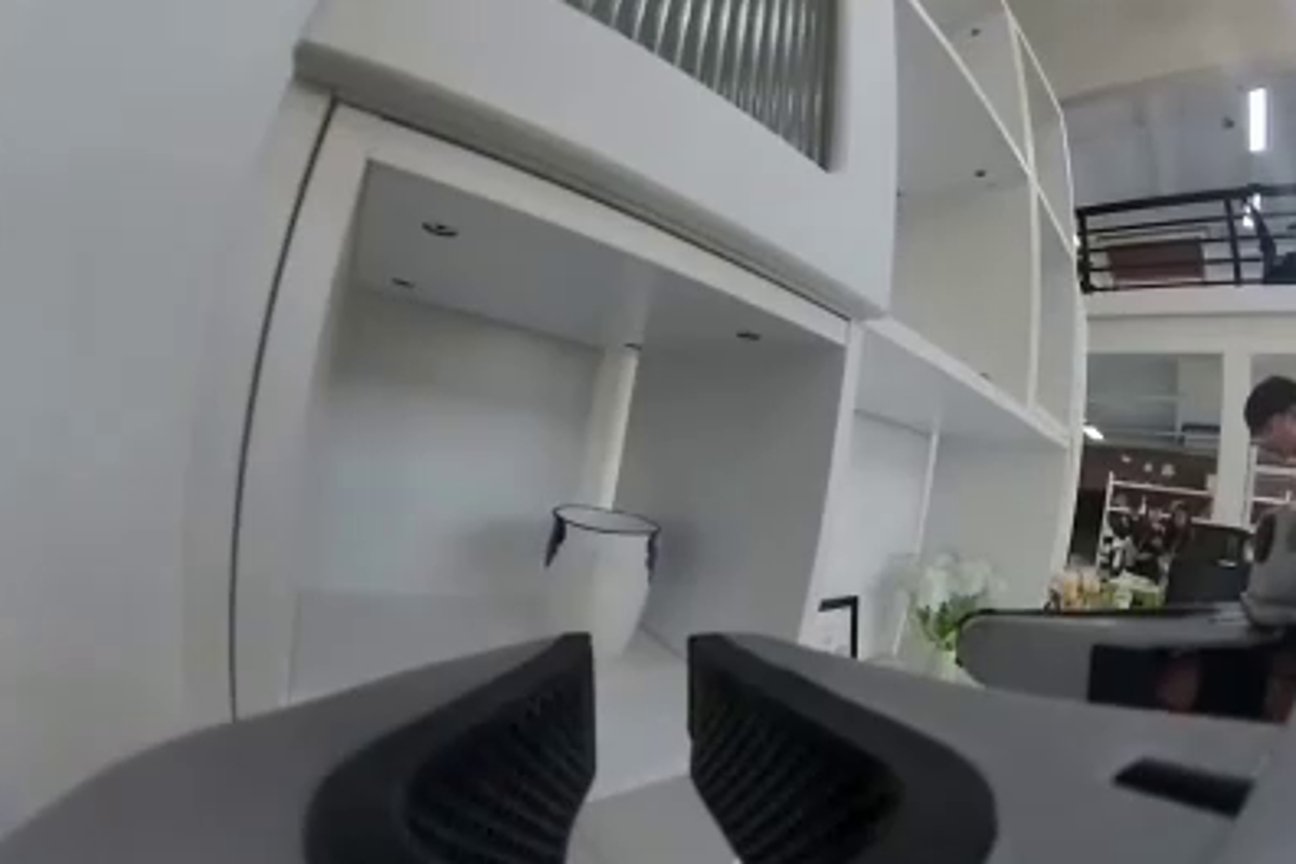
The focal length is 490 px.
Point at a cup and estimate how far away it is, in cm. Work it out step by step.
Location: (603, 571)
Endpoints: (548, 573), (647, 591)
Apparent span = √((647 - 548)² + (591 - 573)²) = 101 px
Actual span ≈ 6.7 cm
Distance = focal length × actual span / apparent span = 490 × 6.7 / 101 = 32.5 cm
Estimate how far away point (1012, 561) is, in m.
0.698
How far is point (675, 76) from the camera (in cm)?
17.6
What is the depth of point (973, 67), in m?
0.587
